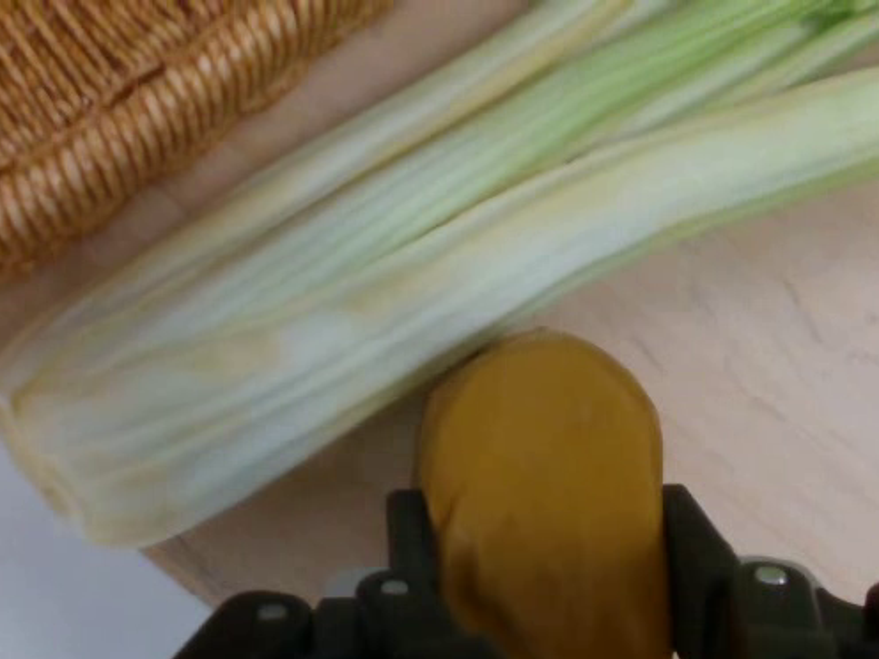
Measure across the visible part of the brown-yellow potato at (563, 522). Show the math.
Physical size ≈ 3.8 cm
Endpoints: (433, 529), (662, 517)
Size in pixels = √((662 − 433)² + (529 − 517)²) = 229 px
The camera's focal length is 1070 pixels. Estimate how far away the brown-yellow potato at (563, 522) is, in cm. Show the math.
Depth = focal length × physical size / size in pixels = 1070 × 3.8 / 229 = 17.8 cm
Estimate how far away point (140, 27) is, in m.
0.254
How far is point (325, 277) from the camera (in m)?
0.201
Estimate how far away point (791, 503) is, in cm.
24.5
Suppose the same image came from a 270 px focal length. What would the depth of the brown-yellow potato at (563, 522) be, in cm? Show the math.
Depth = focal length × physical size / size in pixels = 270 × 3.8 / 229 = 4.5 cm
